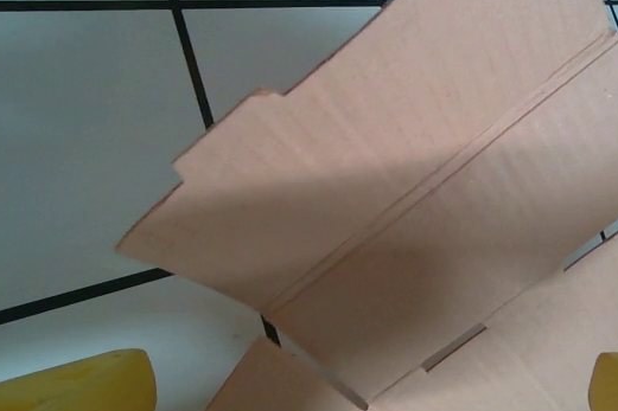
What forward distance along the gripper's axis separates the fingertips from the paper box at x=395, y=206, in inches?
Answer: approx. 0.7 in
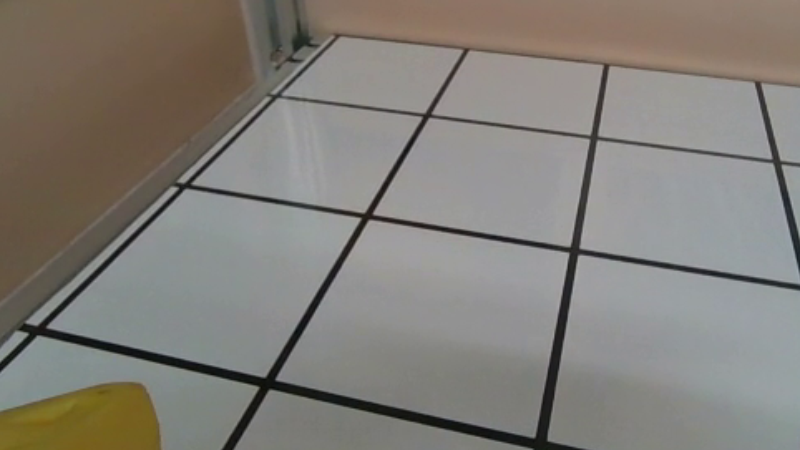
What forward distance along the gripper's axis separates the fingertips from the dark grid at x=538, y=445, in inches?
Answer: approx. 3.4 in
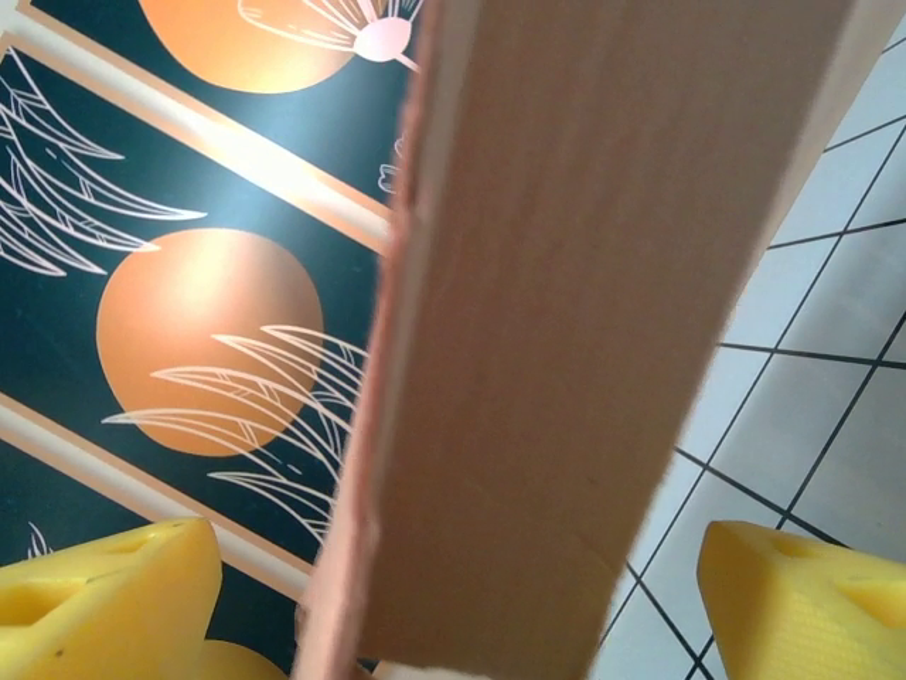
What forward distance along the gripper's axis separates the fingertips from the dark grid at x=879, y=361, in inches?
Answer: approx. 8.2 in
